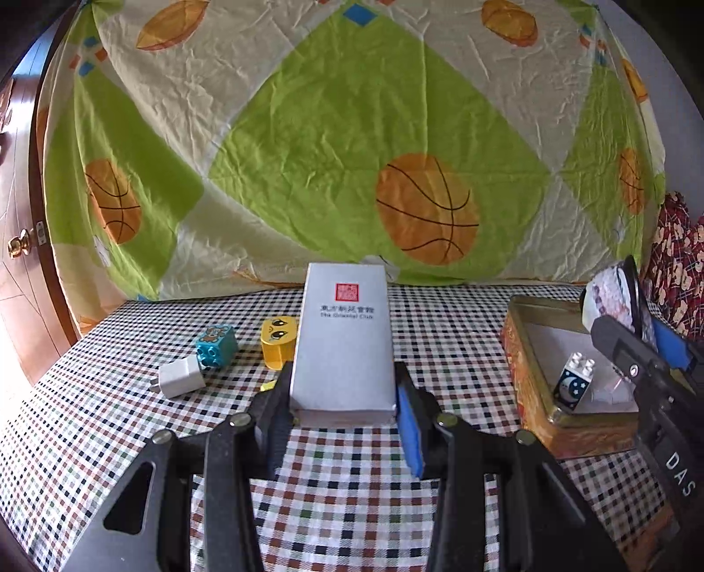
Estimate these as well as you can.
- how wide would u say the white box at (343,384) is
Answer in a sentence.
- The span of the white box at (343,384) from edge to edge is 40 mm.
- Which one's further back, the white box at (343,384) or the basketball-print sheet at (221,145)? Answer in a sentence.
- Of the white box at (343,384) and the basketball-print sheet at (221,145), the more distant from the viewpoint is the basketball-print sheet.
